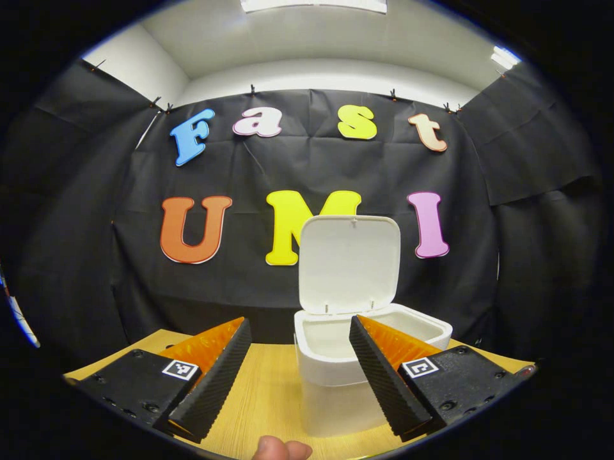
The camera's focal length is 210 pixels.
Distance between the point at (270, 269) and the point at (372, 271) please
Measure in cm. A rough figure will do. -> Just about 40 cm.
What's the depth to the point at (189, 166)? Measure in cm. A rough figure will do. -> About 72 cm.
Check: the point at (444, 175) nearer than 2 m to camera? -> yes
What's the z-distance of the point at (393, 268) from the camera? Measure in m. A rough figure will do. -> Close to 0.35 m.
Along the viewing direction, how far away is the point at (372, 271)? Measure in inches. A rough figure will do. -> 14 in from the camera.
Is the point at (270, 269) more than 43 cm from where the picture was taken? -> yes
